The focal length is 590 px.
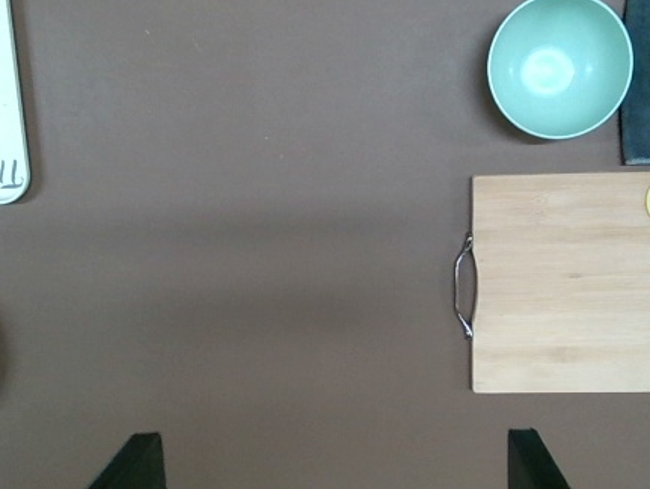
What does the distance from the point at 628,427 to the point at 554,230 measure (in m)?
0.24

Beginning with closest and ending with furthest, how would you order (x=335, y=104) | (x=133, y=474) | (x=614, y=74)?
(x=133, y=474) → (x=614, y=74) → (x=335, y=104)

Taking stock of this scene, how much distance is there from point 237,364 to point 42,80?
368mm

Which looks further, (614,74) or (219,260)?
(219,260)

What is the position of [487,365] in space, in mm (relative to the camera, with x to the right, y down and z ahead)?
(177, 132, 625)

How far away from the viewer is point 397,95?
58.9 cm

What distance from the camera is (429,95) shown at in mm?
585

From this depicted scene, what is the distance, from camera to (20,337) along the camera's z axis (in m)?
0.70

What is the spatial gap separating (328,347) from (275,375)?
6.9 cm

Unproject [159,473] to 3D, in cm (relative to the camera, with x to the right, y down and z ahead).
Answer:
(-4.1, 5.7, 15.0)

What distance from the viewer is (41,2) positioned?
2.034 ft

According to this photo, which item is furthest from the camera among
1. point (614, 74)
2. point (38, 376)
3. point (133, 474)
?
point (38, 376)

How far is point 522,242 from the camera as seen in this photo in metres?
0.59

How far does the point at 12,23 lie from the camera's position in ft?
2.06

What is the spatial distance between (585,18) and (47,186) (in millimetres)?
583

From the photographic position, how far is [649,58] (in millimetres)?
547

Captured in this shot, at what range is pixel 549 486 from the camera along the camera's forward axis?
0.12 meters

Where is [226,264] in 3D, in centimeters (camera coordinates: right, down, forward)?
(-10.5, 2.2, 64.8)

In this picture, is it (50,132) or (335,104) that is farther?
(50,132)

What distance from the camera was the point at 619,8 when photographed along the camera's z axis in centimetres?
54.6

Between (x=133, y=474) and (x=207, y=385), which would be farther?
(x=207, y=385)

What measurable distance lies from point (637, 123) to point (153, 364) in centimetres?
58.4

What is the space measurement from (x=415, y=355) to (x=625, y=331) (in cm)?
22.5
